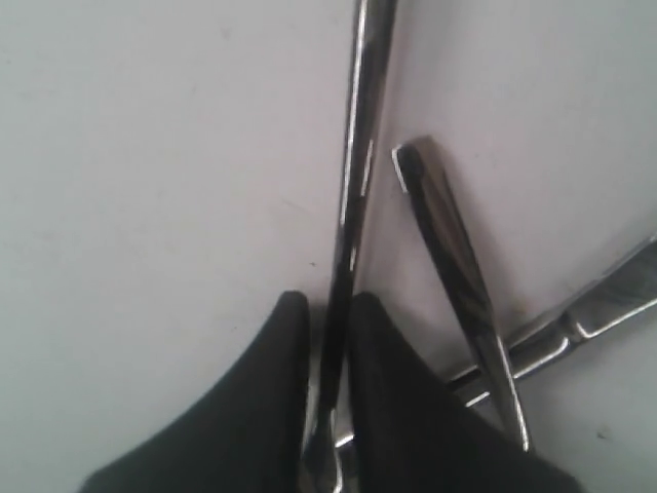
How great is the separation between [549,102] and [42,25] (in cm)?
11.2

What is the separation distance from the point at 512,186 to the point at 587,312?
35 mm

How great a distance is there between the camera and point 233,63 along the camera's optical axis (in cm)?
11.2

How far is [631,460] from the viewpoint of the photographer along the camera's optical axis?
0.131 m

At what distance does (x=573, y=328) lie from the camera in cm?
11.9

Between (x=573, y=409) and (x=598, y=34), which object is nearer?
(x=598, y=34)

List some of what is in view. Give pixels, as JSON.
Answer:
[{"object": "steel utensil handle", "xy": [361, 123]}]

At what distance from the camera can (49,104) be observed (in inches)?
4.54

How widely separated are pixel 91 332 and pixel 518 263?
10.5cm

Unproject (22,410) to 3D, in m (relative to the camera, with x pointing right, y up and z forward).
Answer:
(-0.079, -0.049, 0.133)

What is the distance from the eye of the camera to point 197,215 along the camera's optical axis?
12.0 centimetres

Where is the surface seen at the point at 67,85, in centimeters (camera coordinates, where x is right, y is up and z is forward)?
(-5.8, 3.1, 11.4)

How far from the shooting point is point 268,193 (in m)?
0.118

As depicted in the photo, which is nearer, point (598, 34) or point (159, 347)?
point (598, 34)

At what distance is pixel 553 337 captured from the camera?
0.119 m

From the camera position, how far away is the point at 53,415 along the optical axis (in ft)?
0.437
